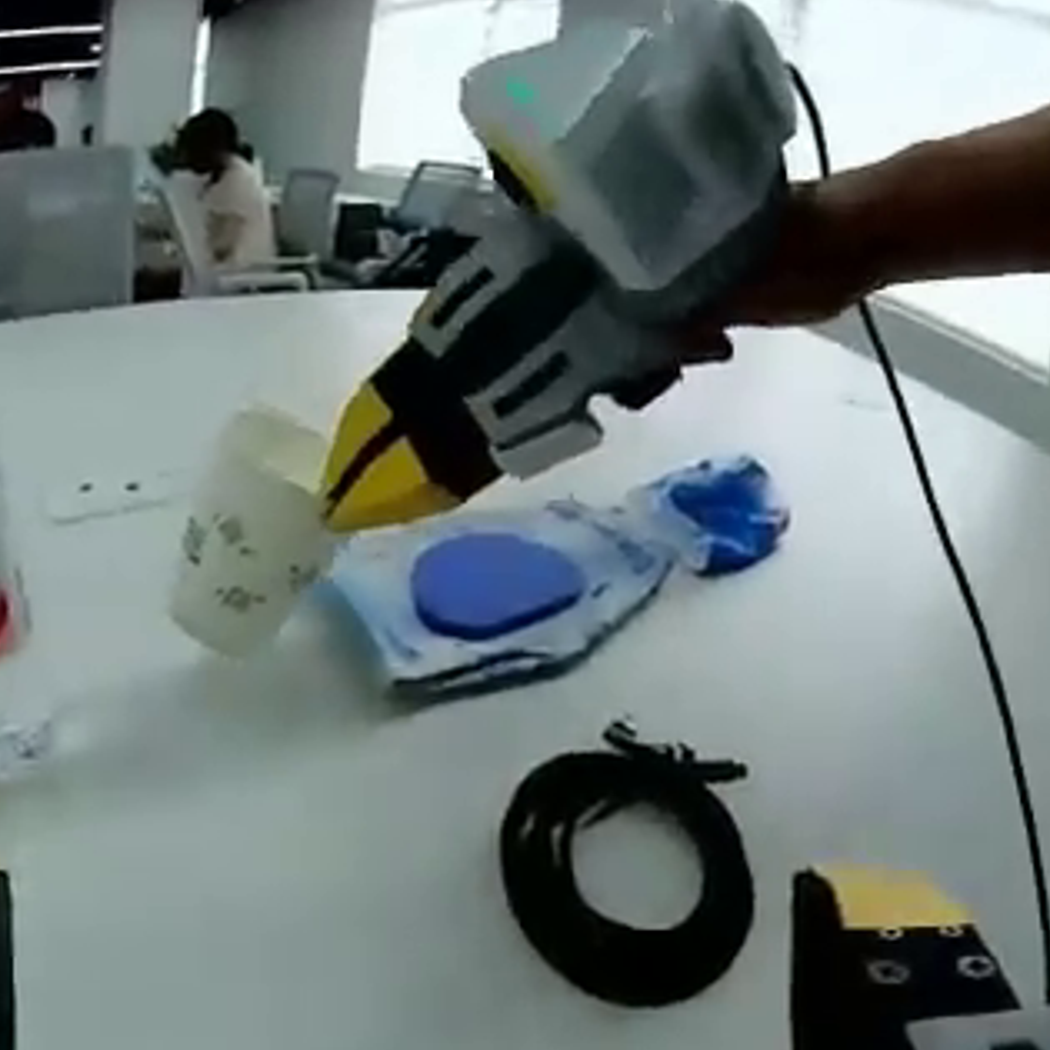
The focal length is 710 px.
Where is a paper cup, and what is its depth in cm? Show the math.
Location: (248, 541)
Edge pixels: (191, 513), (332, 556)
Size in pixels = sqrt((332 - 191)^2 + (556 - 513)^2) = 147 px
Actual size ≈ 6.3 cm
Depth = focal length * actual size / size in pixels = 710 * 6.3 / 147 = 30.4 cm
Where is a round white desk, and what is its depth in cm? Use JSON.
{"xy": [238, 1038], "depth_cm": 18.0}
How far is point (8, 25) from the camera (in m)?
3.785
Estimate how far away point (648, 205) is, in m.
0.157
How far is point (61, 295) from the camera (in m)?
0.935
